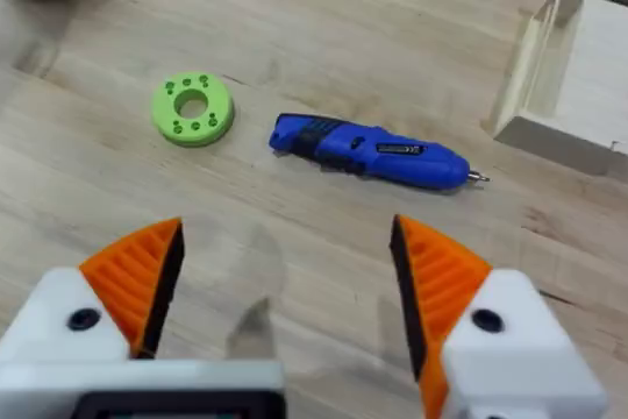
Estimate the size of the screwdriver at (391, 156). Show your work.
Real span: about 22.3 cm
Edge pixels: (273, 130), (478, 175)
Span in the image = sqrt((478 - 273)^2 + (175 - 130)^2) = 210 px
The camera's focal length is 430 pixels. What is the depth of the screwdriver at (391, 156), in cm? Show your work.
Distance = focal length * real span / span in the image = 430 * 22.3 / 210 = 45.7 cm
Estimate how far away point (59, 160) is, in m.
0.473
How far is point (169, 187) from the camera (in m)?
0.461
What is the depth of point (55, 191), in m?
0.461
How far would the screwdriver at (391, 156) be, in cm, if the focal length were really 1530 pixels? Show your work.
Distance = focal length * real span / span in the image = 1530 * 22.3 / 210 = 162.5 cm
